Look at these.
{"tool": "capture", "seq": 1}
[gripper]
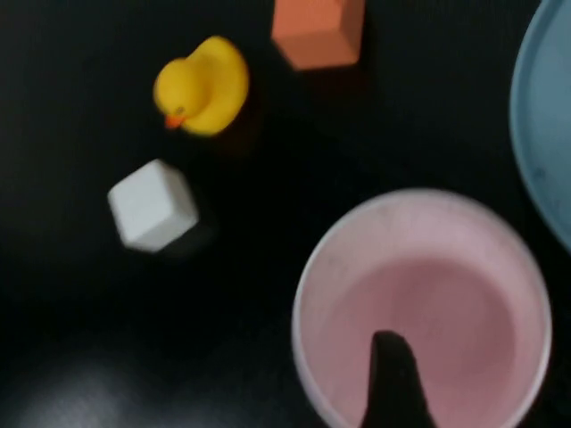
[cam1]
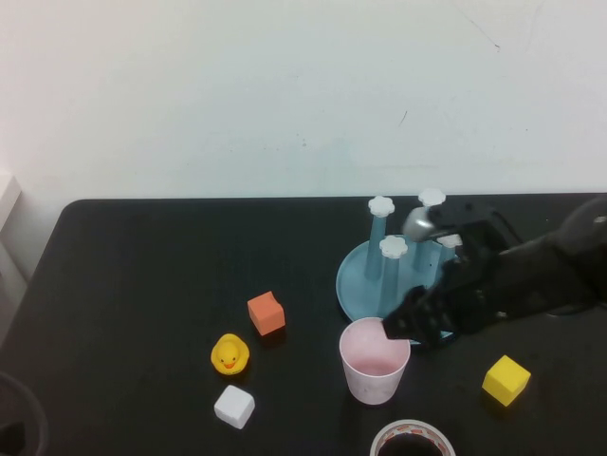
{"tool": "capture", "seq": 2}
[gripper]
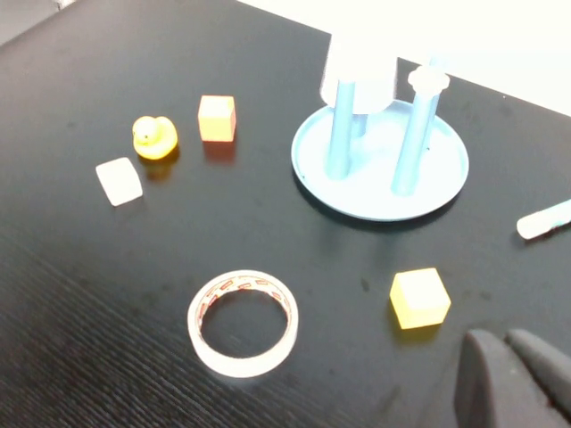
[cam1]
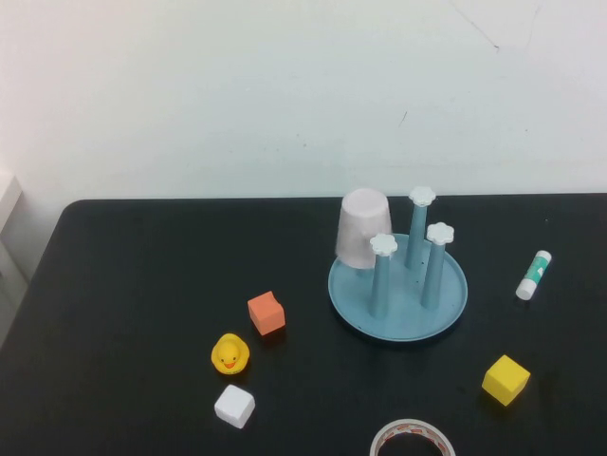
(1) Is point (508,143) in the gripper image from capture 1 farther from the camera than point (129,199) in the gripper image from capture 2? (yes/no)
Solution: no
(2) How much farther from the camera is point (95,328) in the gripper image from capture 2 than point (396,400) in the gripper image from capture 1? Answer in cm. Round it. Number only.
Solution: 38
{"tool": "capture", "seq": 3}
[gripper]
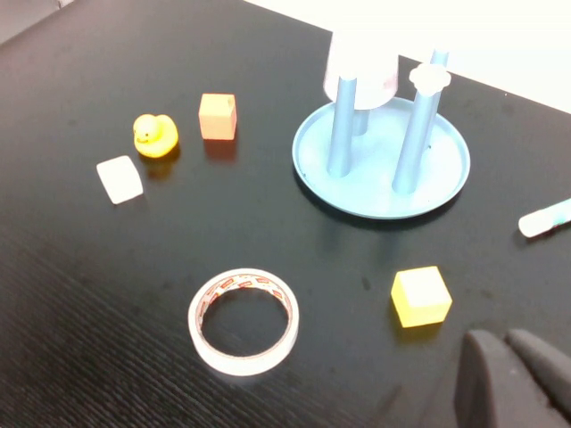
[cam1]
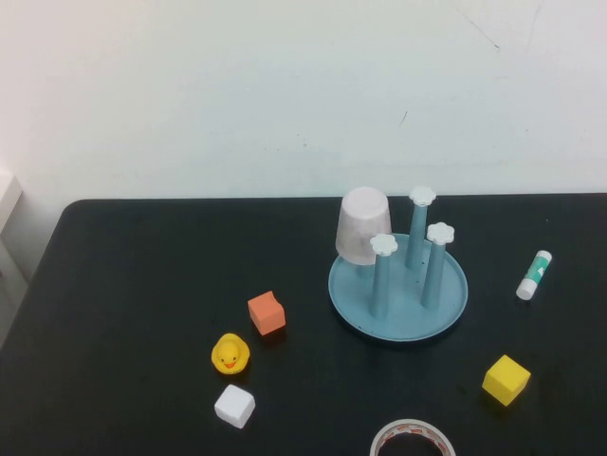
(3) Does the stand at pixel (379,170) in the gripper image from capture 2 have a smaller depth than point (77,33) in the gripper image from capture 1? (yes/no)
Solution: no
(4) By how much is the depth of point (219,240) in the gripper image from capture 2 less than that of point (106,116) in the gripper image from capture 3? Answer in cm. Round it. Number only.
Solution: 13
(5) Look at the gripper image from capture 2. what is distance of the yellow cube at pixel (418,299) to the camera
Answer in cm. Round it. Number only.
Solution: 44
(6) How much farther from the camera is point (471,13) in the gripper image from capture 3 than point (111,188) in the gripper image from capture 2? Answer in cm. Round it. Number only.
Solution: 9
